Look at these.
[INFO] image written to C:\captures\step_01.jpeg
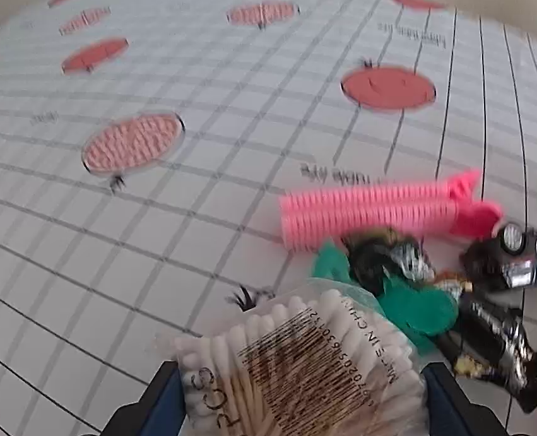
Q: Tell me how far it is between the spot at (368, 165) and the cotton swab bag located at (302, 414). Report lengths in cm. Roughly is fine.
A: 16 centimeters
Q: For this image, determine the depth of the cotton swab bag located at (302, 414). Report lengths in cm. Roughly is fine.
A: 9 centimeters
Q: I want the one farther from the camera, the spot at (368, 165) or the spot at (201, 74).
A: the spot at (201, 74)
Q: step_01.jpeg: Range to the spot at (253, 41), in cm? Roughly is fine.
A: 32 centimeters
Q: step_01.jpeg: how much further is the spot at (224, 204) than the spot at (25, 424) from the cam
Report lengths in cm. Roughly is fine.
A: 7 centimeters
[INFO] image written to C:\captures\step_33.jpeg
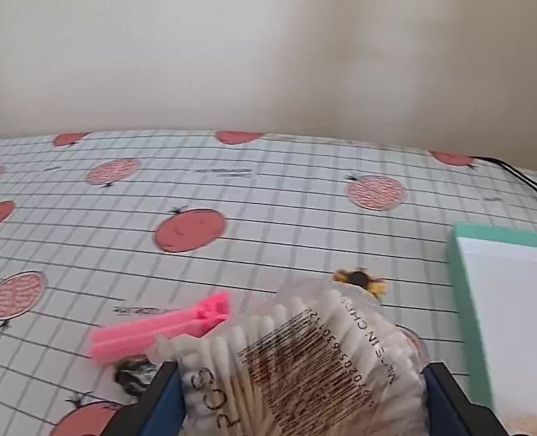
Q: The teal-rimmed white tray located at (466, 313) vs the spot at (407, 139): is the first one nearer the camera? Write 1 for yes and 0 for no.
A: 1
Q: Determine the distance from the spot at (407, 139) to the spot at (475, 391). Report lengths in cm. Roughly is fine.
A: 42 centimeters
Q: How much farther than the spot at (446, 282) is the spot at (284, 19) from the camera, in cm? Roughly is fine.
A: 19 centimeters
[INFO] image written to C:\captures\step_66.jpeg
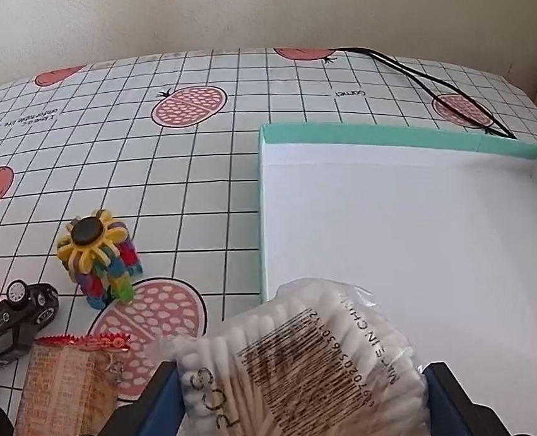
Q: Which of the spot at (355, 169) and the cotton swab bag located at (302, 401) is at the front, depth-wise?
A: the cotton swab bag located at (302, 401)
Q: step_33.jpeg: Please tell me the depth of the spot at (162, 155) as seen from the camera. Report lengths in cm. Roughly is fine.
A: 50 centimeters
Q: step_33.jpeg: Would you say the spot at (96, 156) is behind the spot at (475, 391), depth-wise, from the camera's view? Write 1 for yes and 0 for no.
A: 1
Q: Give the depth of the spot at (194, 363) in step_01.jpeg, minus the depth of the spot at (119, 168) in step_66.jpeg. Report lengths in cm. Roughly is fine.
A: -17 centimeters
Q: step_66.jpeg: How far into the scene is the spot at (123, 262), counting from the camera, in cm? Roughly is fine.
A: 19 centimeters
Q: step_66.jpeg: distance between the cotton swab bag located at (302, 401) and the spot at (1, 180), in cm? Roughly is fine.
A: 31 centimeters
